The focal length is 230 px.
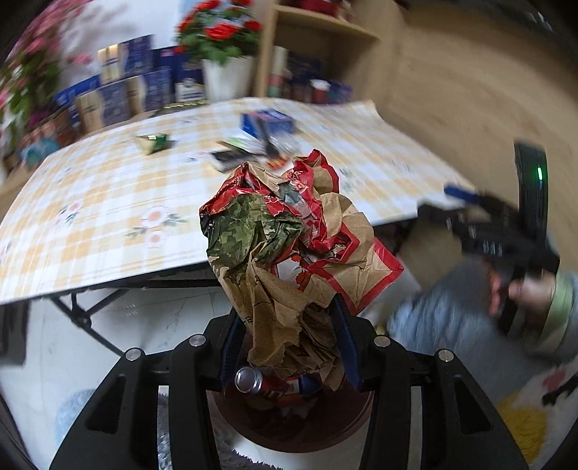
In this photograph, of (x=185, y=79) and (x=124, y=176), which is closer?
(x=124, y=176)

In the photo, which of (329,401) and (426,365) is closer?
(426,365)

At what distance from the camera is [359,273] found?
112mm

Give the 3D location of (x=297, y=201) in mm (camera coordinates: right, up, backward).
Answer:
(4, 17, -115)

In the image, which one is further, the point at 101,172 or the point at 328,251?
the point at 101,172

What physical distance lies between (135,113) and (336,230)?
950mm

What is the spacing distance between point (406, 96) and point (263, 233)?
3.044ft

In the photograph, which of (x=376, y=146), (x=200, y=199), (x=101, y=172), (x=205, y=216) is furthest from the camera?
(x=376, y=146)

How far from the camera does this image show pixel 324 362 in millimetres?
103

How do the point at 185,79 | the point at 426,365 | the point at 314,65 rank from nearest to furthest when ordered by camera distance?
1. the point at 426,365
2. the point at 185,79
3. the point at 314,65

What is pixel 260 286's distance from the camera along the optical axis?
0.302 ft

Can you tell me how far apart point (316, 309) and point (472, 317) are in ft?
0.948

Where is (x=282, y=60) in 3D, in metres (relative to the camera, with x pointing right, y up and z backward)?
(-0.020, 0.585, -0.587)

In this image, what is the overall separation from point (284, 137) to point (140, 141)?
0.273m

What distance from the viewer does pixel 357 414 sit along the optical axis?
0.241 meters

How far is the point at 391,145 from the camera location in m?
0.527

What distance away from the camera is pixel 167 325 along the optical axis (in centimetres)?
59.9

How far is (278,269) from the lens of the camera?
10.5 cm

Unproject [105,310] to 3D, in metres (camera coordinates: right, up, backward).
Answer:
(-0.655, -0.264, -0.570)

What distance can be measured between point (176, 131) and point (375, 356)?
1.761 feet

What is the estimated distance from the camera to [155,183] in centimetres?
28.0

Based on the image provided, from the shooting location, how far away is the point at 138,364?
5.3cm

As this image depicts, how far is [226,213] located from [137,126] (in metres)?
0.597
